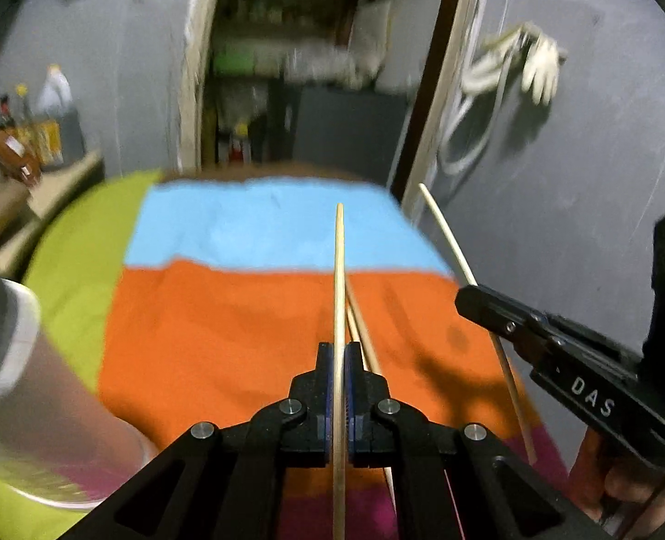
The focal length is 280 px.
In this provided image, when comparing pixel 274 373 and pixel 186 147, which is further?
pixel 186 147

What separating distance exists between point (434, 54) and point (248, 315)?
941mm

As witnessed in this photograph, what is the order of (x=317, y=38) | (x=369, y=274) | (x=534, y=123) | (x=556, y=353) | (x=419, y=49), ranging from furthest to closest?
1. (x=317, y=38)
2. (x=419, y=49)
3. (x=534, y=123)
4. (x=369, y=274)
5. (x=556, y=353)

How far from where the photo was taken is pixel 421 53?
0.90m

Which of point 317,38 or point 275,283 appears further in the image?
point 317,38

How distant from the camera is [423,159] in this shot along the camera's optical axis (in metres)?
0.84

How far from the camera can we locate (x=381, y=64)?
118.4 centimetres

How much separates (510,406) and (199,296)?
273 millimetres

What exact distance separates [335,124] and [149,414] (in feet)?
3.60

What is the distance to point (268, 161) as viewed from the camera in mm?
1380

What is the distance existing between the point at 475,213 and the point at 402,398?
2.642 feet

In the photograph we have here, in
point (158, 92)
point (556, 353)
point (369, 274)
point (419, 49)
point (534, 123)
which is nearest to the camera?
point (556, 353)

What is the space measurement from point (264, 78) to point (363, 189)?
5.294 feet

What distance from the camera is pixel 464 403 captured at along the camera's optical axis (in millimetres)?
183

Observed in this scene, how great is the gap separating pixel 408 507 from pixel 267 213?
0.31 meters

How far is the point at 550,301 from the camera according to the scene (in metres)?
0.58

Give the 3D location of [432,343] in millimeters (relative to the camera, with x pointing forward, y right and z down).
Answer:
(226, 86, 62)

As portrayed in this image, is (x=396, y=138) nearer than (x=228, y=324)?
No

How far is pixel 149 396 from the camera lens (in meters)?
0.14

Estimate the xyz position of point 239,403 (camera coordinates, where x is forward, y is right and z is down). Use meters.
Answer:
(0.159, -0.059, 0.084)

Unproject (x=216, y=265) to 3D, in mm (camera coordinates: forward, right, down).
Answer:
(241, -105, -5)

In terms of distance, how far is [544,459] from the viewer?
140 millimetres

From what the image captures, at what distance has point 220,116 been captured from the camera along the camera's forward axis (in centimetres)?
154.6
